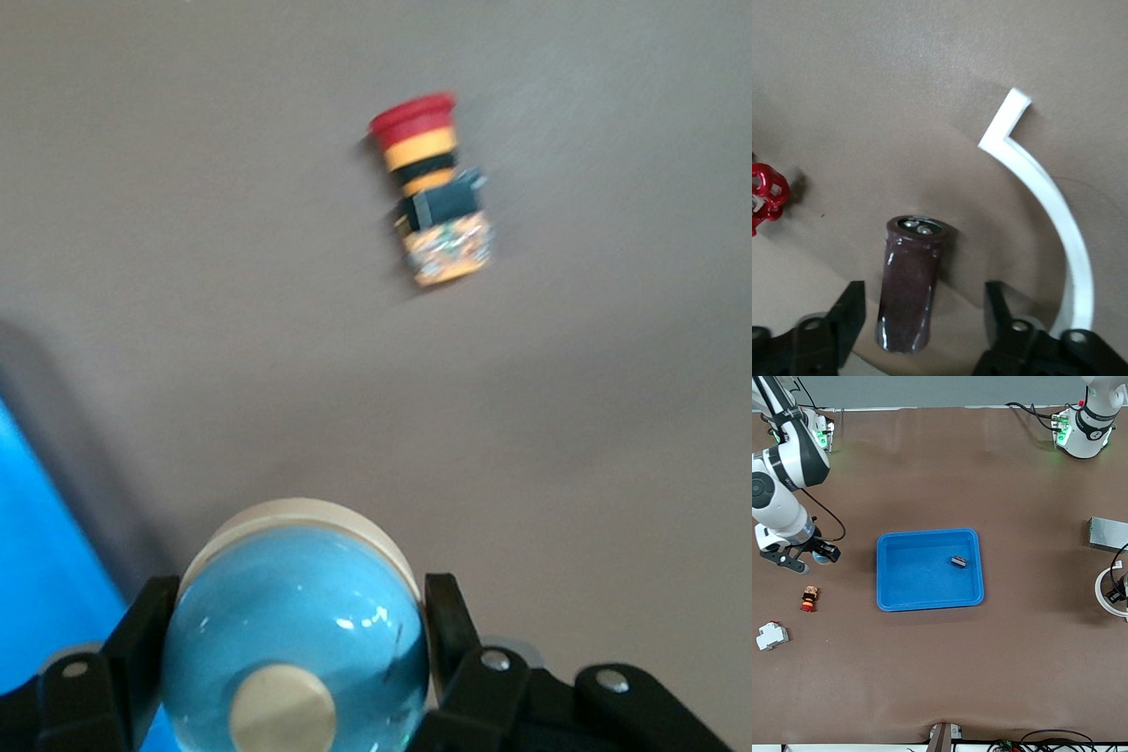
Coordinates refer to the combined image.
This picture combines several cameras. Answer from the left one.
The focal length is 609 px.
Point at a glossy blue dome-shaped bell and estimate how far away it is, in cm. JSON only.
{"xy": [297, 639], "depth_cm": 11.9}
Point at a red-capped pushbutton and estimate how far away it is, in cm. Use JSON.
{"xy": [431, 188], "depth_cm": 26.2}
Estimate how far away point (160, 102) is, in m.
0.284
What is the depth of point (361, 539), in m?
0.139
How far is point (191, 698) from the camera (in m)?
0.122
